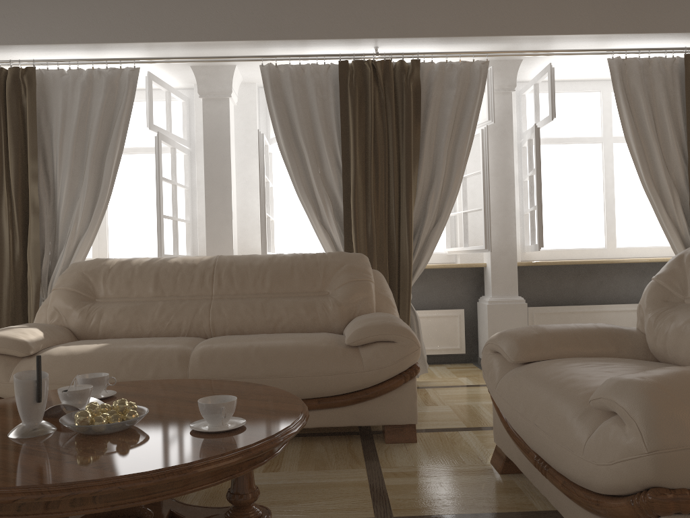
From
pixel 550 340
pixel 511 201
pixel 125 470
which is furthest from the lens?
pixel 511 201

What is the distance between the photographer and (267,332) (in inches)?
127

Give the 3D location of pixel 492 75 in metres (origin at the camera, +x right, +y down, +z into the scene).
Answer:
(1.07, -1.33, 4.31)

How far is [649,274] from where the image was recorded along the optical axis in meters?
4.88

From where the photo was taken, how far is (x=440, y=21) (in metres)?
3.94

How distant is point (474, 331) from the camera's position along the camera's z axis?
15.9 feet

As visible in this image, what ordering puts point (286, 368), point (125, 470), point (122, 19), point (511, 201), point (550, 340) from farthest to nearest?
point (511, 201), point (122, 19), point (286, 368), point (550, 340), point (125, 470)

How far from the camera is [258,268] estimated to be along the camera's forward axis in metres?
3.36

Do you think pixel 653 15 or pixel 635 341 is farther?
pixel 653 15

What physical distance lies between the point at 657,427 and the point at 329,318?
7.02 ft

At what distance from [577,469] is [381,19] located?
325 centimetres

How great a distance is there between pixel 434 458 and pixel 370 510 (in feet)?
1.91

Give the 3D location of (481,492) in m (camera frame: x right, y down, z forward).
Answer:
(0.48, 0.83, 2.12)

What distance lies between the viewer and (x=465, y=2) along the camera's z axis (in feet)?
13.0

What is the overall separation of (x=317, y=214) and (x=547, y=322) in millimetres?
2067

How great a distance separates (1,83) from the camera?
13.0 ft

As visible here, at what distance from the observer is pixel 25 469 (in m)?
1.31

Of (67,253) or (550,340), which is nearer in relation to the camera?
(550,340)

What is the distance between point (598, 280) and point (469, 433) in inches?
101

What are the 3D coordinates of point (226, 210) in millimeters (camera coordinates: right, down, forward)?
(-876, -362, 4427)

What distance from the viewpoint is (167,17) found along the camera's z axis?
3.90 m

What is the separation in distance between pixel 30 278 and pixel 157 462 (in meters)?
3.13

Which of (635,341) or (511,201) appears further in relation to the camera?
(511,201)
